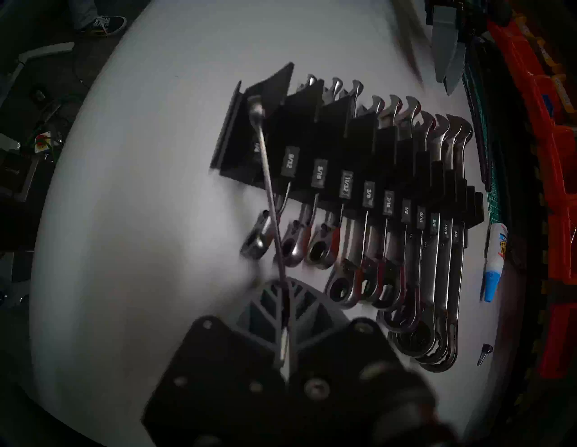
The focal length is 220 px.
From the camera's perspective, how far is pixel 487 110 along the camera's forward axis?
32.8cm

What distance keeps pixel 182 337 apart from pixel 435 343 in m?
0.167

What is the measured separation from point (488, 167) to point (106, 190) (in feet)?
1.419

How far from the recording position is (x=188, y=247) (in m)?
0.109

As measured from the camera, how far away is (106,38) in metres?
0.810

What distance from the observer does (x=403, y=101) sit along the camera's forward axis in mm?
206

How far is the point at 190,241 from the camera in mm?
110

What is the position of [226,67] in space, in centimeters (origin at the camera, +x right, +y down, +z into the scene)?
(-3.7, -9.8, 12.9)

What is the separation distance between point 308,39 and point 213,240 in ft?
0.579

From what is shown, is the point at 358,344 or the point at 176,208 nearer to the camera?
the point at 358,344

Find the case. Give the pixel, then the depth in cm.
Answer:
(237, 150), 11.3 cm

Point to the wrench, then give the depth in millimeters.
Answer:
(268, 174), 101 millimeters

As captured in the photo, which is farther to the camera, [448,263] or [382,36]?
[382,36]

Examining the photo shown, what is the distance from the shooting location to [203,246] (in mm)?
113

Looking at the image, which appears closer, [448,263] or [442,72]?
[448,263]

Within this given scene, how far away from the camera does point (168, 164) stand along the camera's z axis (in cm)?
11.0

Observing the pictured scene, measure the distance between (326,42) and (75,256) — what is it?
23.3cm

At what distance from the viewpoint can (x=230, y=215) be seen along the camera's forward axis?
0.120 meters

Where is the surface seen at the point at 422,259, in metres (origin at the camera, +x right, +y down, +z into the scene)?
(0.112, 0.031, 0.169)
